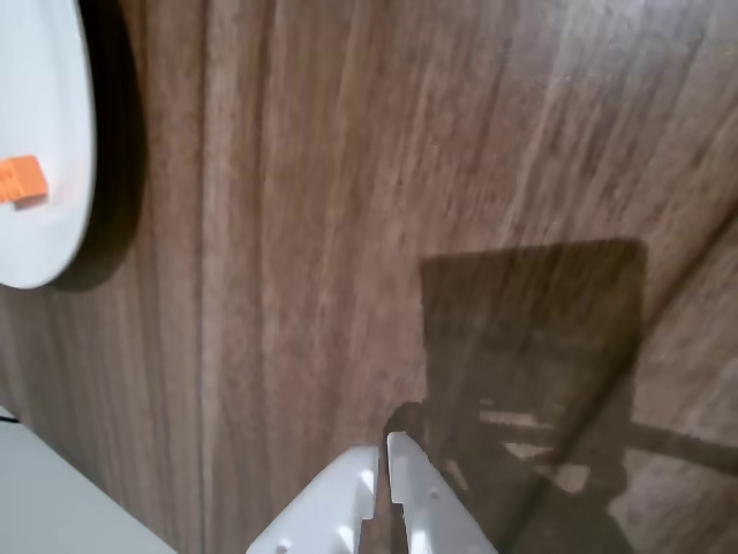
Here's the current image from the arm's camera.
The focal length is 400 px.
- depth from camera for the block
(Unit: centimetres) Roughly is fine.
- 18 centimeters.
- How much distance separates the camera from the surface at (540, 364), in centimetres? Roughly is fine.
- 11 centimeters.
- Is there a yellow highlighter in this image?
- No.
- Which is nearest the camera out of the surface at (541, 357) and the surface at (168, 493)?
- The surface at (541, 357).
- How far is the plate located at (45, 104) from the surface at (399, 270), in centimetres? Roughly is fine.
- 17 centimeters.
